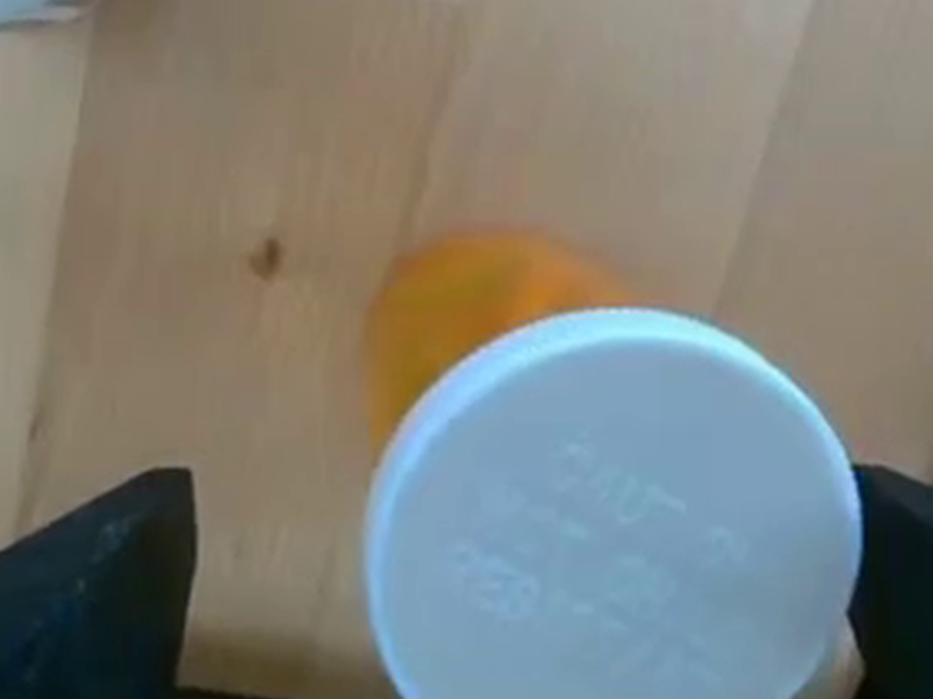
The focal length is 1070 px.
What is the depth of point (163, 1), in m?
0.139
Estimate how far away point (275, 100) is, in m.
0.145
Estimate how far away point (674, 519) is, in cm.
9.2
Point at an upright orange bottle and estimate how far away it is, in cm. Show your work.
Position in the image: (611, 581)
Opposite edges: (366, 511), (854, 505)
Size in the image = sqrt((854 - 366)**2 + (511 - 505)**2) = 488 px
True size ~ 4.2 cm
Depth = focal length * true size / size in the image = 1070 * 4.2 / 488 = 9.2 cm
